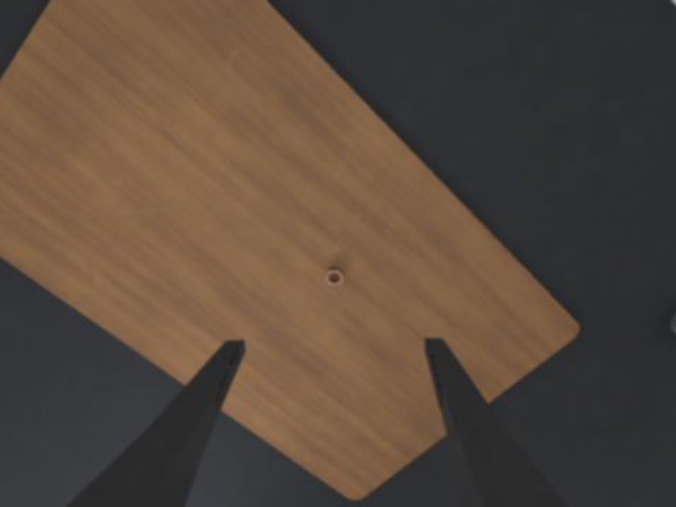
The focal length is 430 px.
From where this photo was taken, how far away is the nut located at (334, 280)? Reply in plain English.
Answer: 253 mm, roughly.
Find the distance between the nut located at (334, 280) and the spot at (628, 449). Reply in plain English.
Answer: Somewhere around 246 mm.
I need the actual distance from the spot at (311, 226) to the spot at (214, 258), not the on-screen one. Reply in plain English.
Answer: I'd say 60 mm.
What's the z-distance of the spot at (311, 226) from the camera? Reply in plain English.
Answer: Approximately 243 mm.
